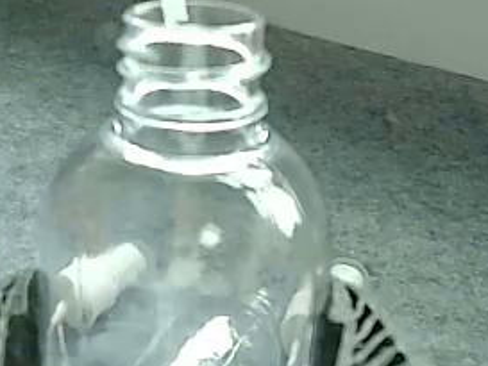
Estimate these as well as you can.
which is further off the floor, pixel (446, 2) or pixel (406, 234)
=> Pixel (446, 2)
